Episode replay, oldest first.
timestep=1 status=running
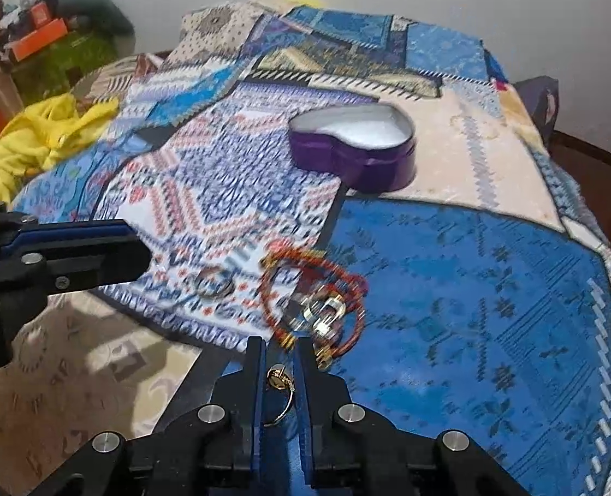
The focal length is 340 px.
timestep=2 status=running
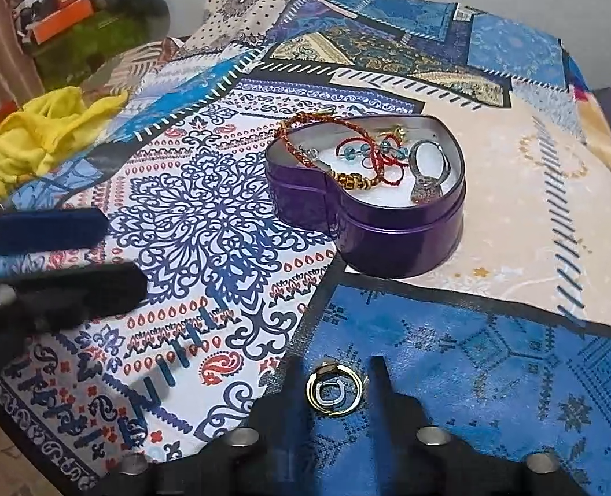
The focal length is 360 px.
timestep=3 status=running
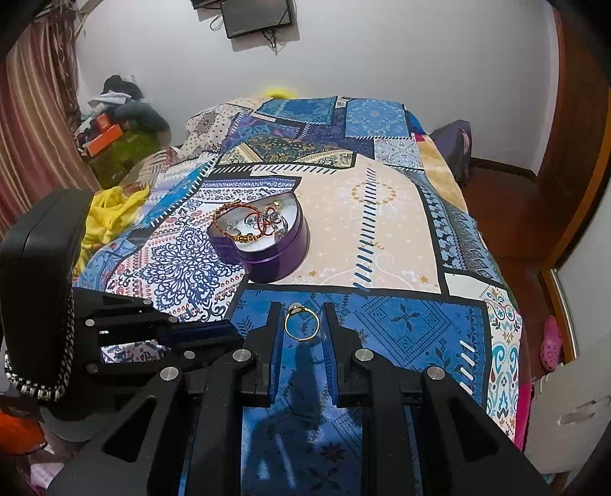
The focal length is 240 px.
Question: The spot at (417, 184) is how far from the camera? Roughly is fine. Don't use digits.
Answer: three hundred three millimetres

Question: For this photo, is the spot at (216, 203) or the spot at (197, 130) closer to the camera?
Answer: the spot at (216, 203)

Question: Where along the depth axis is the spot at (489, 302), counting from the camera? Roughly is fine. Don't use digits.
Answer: one hundred forty-four millimetres

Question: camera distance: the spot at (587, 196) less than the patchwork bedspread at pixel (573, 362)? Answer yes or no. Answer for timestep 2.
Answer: no

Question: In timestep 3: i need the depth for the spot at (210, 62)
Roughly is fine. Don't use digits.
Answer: one thousand eighty-four millimetres

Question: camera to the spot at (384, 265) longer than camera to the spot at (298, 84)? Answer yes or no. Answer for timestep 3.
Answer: no

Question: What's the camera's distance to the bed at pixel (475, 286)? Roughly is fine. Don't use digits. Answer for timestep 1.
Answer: one hundred sixty-three millimetres

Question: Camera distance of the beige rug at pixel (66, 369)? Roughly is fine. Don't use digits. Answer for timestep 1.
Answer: one hundred twenty-nine millimetres

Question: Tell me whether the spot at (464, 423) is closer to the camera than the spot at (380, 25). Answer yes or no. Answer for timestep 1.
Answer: yes

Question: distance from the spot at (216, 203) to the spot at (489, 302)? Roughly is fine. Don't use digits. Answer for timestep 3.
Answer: three hundred fifty-seven millimetres

